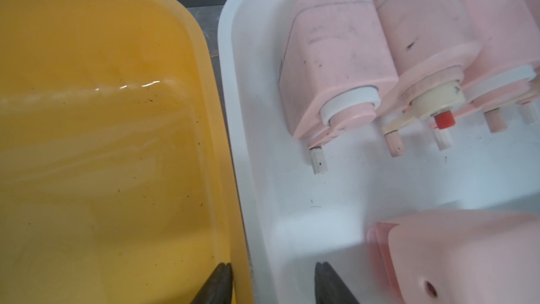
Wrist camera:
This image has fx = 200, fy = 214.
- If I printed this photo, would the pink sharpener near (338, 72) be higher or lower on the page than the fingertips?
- Higher.
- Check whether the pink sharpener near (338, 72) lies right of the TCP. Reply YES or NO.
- YES.
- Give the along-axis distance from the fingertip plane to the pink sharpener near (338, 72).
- Approximately 5.3 cm.
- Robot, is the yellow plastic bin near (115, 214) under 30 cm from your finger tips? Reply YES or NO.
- YES.
